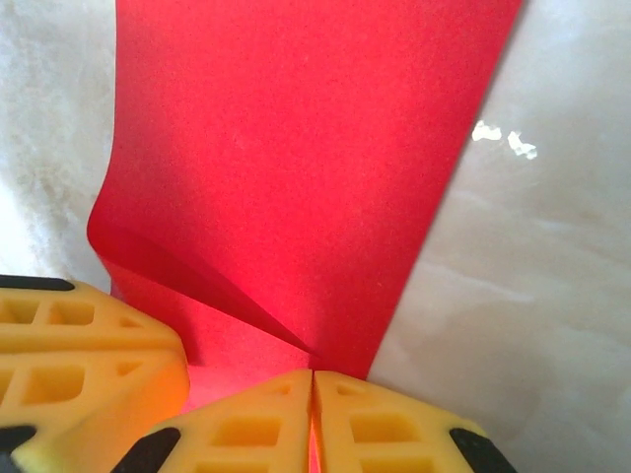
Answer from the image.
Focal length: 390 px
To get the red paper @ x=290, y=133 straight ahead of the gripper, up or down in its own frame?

Go up.

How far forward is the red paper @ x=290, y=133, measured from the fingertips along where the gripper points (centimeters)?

About 1cm, forward only.

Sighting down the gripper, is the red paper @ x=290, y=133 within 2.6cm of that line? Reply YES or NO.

NO

